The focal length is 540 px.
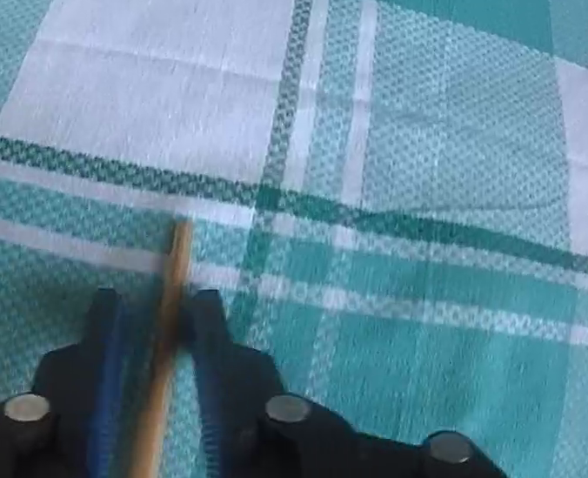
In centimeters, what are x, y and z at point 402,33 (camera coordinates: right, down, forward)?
(3.8, -6.5, 16.6)

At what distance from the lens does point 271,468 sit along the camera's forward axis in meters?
0.078

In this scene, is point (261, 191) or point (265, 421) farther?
point (261, 191)

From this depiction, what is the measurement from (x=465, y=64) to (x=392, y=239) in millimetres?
69

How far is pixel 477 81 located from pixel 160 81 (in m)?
0.103

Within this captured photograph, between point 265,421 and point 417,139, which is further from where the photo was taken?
point 417,139

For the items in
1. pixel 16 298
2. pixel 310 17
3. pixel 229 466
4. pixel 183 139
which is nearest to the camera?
pixel 229 466

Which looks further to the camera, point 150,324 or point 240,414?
point 150,324

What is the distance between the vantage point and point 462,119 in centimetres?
16.0

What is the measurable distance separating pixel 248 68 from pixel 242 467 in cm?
11.3

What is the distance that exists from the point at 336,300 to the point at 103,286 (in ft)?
0.192

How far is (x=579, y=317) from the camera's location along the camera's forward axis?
149mm

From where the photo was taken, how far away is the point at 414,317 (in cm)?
13.9

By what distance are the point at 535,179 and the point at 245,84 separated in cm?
9.7

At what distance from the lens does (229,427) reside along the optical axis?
0.080 m

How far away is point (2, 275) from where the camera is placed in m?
0.121

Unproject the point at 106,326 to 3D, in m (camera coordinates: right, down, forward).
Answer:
(-0.036, 0.018, 0.101)

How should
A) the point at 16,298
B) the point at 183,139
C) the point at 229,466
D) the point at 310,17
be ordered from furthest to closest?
the point at 310,17
the point at 183,139
the point at 16,298
the point at 229,466

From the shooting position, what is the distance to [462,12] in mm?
174

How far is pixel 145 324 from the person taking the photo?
125 millimetres

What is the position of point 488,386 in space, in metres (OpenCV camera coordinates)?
(0.055, 0.041, 0.137)

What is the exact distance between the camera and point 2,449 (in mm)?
64

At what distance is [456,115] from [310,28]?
53 millimetres
